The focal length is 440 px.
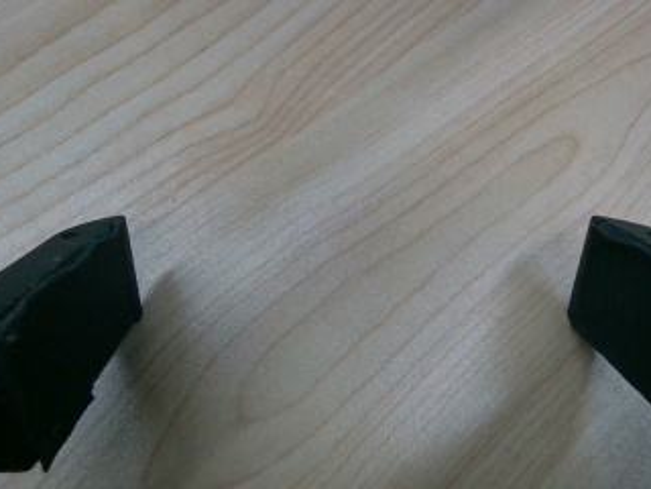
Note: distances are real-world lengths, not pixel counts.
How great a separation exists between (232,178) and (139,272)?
3.1 cm

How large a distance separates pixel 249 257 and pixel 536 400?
6.8 cm

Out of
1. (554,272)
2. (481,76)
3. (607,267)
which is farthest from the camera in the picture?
(481,76)

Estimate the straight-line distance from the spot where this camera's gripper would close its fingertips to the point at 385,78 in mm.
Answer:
49

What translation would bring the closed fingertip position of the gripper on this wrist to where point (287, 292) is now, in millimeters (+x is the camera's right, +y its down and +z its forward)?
(-18, 9, -14)

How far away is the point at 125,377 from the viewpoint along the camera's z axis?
3.56 inches

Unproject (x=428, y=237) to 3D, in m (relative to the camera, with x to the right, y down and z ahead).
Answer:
(0.024, -0.002, 0.103)

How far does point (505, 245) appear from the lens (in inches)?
4.03

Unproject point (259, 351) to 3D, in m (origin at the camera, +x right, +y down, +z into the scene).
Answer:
(-0.014, 0.022, 0.093)

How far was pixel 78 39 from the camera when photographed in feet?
0.409

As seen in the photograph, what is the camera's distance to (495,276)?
0.327 feet

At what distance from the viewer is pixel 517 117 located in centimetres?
11.6

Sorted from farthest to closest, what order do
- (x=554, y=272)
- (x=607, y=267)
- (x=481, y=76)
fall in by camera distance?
(x=481, y=76), (x=554, y=272), (x=607, y=267)

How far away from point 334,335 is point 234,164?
0.160 ft

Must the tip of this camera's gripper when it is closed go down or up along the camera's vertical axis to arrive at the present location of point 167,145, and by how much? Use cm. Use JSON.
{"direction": "up", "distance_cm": 2.7}

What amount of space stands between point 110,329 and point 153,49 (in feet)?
0.280

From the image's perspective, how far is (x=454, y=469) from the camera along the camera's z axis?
85mm

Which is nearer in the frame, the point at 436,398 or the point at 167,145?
the point at 436,398

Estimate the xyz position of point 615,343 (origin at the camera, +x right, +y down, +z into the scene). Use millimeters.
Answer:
(50, 17, 76)

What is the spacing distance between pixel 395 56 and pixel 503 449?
0.101m

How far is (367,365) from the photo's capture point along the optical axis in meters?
0.092

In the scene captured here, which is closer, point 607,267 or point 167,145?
point 607,267

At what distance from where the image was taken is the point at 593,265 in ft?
0.260

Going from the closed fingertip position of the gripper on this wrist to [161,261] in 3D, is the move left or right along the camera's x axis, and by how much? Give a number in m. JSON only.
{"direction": "left", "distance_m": 0.047}

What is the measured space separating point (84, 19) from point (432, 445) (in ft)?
0.475

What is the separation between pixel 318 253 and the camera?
10.1 cm
